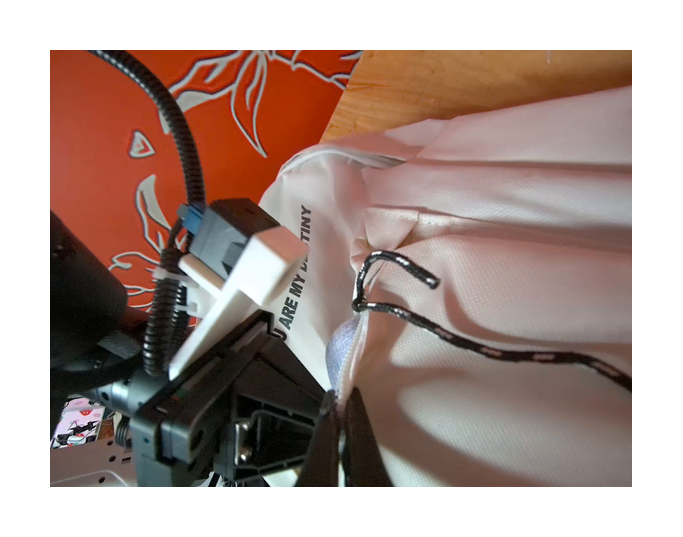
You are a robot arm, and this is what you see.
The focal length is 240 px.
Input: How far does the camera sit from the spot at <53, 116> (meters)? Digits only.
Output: 0.347
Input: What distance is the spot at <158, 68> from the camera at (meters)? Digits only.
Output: 0.367
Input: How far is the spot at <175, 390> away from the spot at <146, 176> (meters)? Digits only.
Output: 0.461
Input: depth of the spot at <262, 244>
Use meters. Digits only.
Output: 0.102
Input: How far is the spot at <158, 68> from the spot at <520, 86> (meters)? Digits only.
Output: 0.485
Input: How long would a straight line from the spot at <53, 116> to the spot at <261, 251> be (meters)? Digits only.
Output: 0.494
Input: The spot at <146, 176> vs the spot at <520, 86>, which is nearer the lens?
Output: spot at <520, 86>
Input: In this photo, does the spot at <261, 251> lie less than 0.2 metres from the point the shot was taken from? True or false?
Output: True.
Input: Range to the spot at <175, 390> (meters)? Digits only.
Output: 0.121
